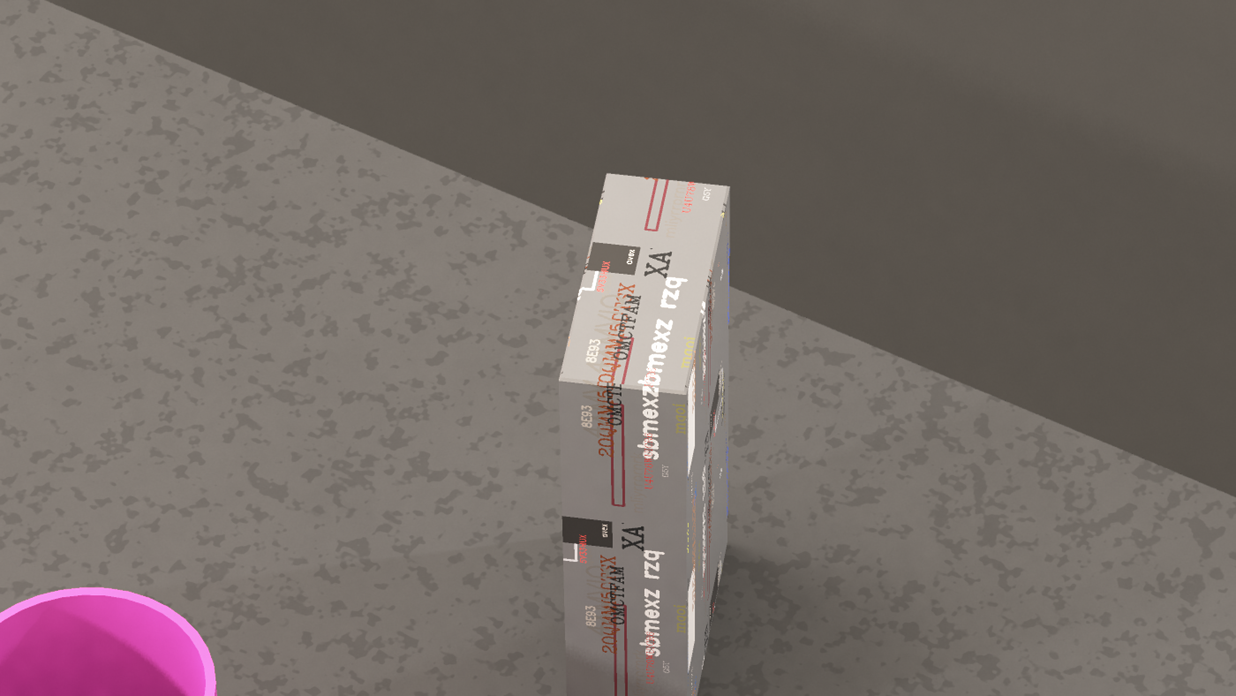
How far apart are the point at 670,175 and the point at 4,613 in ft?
2.207

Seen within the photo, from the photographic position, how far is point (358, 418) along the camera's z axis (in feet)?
6.213

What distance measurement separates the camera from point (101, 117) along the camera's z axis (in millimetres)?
1996

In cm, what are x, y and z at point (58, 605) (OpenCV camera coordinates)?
(-17.2, 7.9, 171.8)

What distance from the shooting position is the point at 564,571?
1.738m

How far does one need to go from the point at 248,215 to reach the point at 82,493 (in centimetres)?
14.0

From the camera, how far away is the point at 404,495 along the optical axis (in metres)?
1.869

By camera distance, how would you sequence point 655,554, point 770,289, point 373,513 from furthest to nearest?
point 770,289 > point 373,513 > point 655,554

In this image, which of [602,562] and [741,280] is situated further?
[741,280]

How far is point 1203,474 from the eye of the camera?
2.274 metres

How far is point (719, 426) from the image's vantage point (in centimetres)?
178.4

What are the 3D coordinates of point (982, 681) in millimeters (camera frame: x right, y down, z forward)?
(118, 108, 1810)

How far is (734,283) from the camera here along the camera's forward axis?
7.727ft

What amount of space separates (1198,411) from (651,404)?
2.021 ft

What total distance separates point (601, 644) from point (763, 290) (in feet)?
1.977

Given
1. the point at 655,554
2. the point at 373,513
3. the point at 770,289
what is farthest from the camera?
the point at 770,289

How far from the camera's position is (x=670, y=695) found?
5.819 feet

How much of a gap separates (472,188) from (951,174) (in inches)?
12.82

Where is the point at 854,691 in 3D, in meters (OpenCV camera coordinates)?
(0.076, 0.111, 1.808)

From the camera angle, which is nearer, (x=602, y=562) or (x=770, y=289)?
(x=602, y=562)

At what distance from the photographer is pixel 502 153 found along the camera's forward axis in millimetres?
2382

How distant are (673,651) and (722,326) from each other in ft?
0.340
